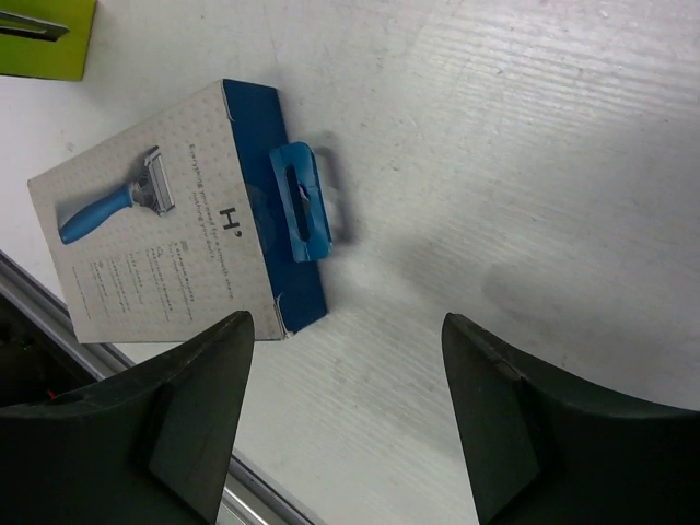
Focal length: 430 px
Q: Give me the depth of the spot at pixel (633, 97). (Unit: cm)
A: 13.3 cm.
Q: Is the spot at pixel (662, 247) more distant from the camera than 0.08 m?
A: Yes.
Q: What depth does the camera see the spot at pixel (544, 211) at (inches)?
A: Somewhere near 6.0 in.
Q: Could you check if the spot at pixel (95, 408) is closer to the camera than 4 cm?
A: No.
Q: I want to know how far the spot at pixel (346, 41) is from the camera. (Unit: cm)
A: Somewhere near 17.7 cm.
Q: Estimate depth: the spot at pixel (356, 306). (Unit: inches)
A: It's about 8.1 in away.
